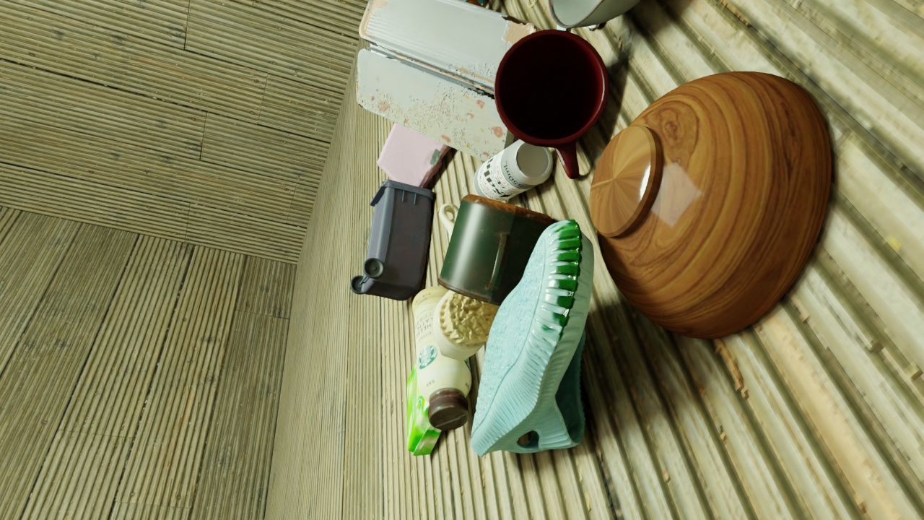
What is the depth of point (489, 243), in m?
0.516
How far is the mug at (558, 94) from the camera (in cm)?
54.4
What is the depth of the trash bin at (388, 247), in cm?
97.1
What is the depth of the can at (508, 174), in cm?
63.4
